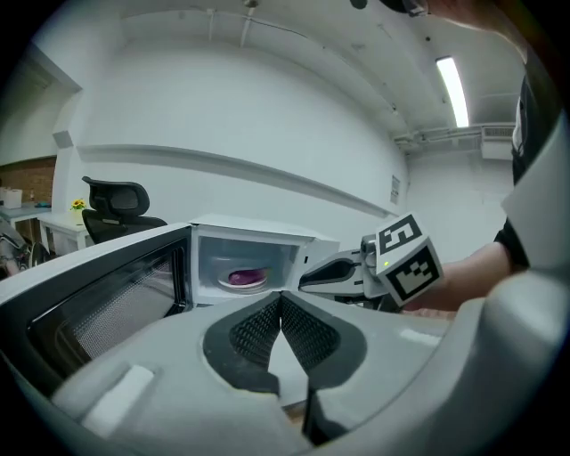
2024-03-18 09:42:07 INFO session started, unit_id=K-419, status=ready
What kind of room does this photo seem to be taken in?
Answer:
It is a white-walled indoor room that looks like an office or lab workspace.
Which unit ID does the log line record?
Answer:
K-419
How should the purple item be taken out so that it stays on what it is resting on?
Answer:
Keep the dish level and move slowly.
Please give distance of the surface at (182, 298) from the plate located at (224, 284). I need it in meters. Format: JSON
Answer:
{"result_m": 0.13}
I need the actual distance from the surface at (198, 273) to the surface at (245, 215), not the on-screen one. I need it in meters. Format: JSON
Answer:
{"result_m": 1.12}
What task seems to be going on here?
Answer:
Someone seems to be using hand-held grippers to put food into a microwave or take it out.
